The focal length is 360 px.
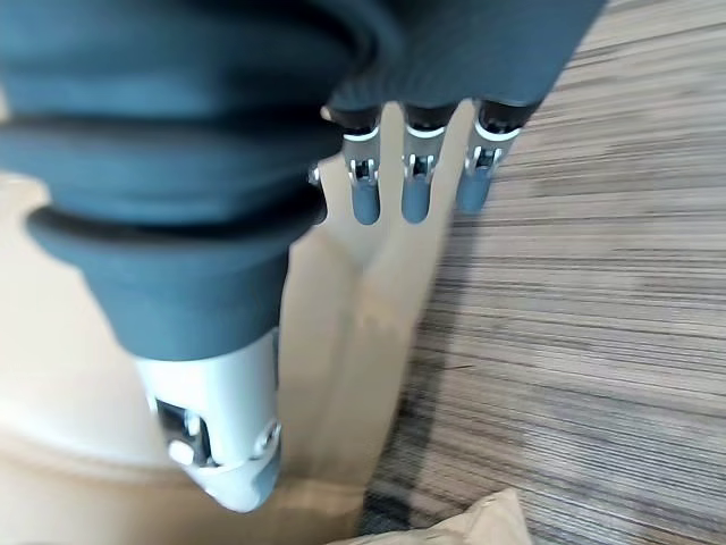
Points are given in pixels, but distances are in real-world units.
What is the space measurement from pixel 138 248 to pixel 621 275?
0.557 m

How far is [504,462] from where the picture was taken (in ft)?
1.420

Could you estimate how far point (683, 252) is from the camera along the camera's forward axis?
0.439 m

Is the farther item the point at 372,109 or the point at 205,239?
the point at 372,109

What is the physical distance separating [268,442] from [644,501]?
1.505 ft

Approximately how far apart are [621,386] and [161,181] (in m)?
0.517

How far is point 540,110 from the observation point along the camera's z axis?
61.7cm

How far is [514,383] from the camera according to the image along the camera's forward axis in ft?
1.514

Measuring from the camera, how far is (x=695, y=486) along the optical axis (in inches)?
13.95

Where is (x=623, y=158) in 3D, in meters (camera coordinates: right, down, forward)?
(0.394, -0.190, 0.516)

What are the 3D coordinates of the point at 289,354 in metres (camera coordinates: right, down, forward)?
(-0.042, 0.047, 0.260)

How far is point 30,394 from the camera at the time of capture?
19.9 cm

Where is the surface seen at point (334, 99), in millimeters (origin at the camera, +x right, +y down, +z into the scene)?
(-2, -33, 63)

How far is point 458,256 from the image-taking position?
56.9 cm

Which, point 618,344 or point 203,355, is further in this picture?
point 618,344

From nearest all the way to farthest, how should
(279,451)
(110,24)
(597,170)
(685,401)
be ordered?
1. (110,24)
2. (279,451)
3. (685,401)
4. (597,170)

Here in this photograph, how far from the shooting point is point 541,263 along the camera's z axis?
506 mm

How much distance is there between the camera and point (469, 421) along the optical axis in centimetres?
46.5

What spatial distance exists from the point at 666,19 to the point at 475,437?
745 millimetres

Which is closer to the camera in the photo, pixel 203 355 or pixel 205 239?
pixel 205 239

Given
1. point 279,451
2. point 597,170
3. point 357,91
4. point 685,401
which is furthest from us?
point 597,170

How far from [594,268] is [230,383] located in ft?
1.736

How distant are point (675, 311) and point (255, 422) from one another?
52.1 centimetres
